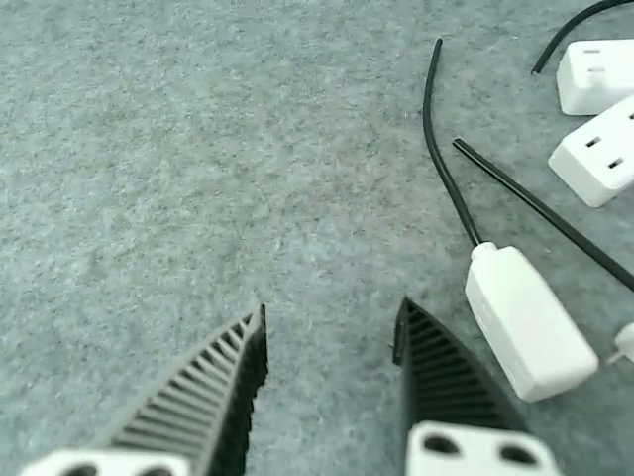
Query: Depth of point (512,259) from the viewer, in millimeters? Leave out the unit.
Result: 161
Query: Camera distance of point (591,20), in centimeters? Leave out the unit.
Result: 23.7
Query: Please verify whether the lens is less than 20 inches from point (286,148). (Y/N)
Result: Y
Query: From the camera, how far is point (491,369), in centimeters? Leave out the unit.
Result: 17.0
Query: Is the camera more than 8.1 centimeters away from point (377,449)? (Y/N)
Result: Y
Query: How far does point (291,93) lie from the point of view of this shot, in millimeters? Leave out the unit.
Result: 252
